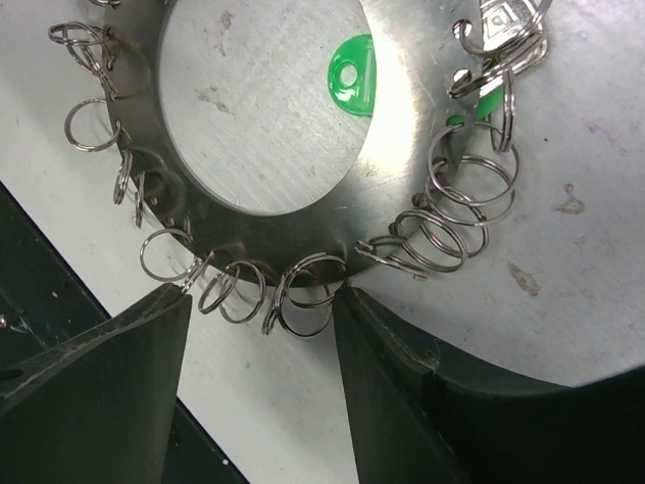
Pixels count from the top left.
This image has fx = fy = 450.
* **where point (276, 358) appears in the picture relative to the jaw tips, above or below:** Below.
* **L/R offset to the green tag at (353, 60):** Right: 2.8 cm.
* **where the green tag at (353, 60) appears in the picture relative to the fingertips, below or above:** Above.
